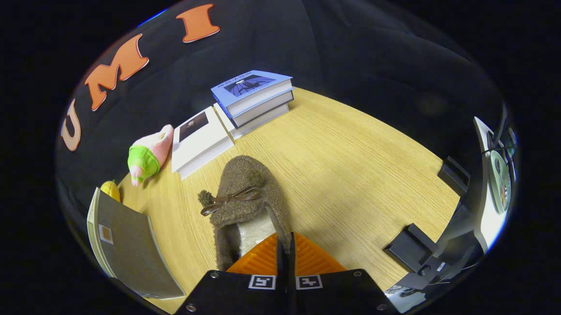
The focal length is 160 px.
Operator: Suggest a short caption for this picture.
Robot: Robot gripper reaching a fuzzy slipper
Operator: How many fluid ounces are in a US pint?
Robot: There are 16 US fluid ounces in a US pint.
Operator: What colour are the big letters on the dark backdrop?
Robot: Orange
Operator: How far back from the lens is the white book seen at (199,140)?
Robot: 35.8 centimetres
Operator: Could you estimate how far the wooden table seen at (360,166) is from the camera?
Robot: 23.3 centimetres
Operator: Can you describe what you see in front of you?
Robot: I see a light wooden table with a fuzzy brown slipper close to my gripper, and a few thick books behind it. A pink and green soft-looking item sits to the left of the books, and a dark backdrop with large letters hangs behind the table. Along the right side there are some black objects and mirrored views at the edge.
